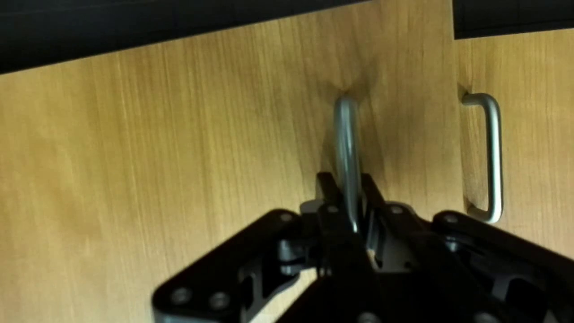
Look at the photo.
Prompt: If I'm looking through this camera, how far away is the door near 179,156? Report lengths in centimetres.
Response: 20.8 cm

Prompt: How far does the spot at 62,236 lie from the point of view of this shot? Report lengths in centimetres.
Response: 22.9 cm

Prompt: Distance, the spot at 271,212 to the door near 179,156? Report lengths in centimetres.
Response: 10.8 cm

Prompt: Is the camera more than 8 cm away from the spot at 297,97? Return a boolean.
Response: true

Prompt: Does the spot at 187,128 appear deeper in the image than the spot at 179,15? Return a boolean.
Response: false

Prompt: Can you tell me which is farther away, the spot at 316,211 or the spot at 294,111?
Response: the spot at 294,111

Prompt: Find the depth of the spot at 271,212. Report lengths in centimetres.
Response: 12.3 cm

